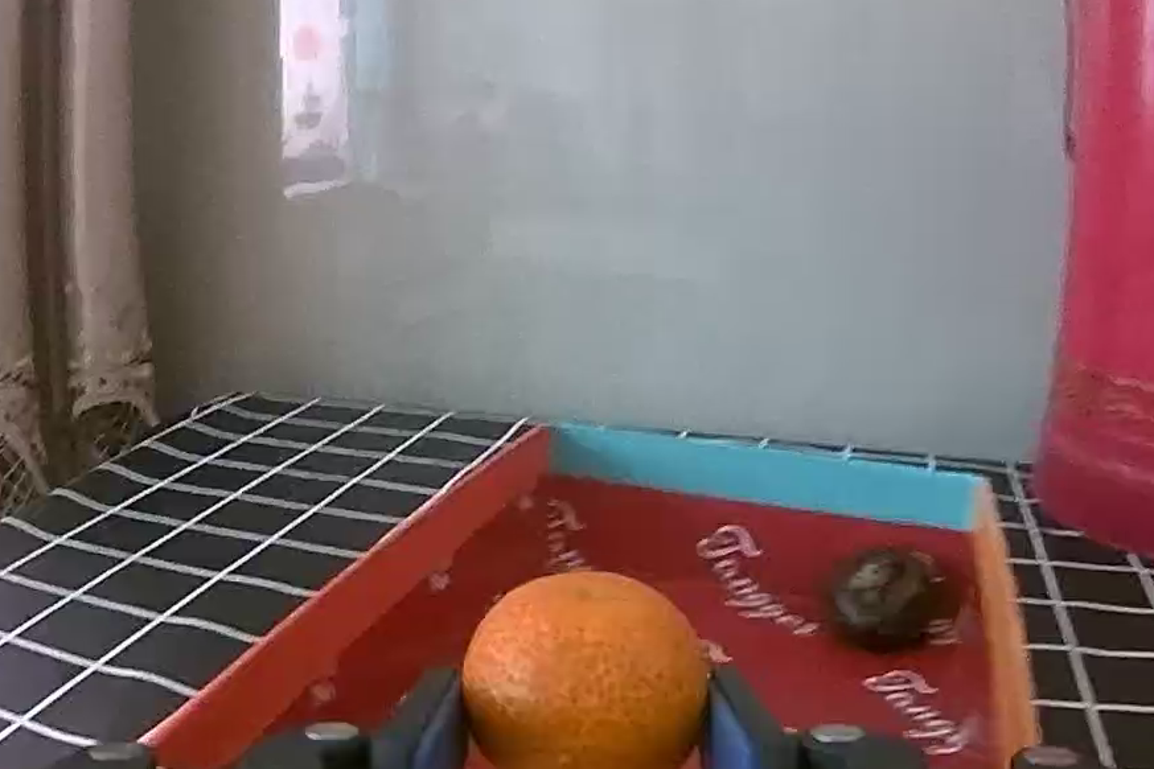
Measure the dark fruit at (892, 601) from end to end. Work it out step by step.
Actual size ≈ 3.4 cm
Edge pixels: (892, 547), (892, 648)
Apparent size = 648 - 547 = 101 px
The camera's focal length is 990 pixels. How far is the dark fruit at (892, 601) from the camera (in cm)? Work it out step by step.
Distance = focal length × actual size / apparent size = 990 × 3.4 / 101 = 33.3 cm
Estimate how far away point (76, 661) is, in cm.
30.1
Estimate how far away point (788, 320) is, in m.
0.56
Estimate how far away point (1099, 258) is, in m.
0.41
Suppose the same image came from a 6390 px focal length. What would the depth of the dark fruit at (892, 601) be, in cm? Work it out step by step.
Distance = focal length × actual size / apparent size = 6390 × 3.4 / 101 = 215.1 cm
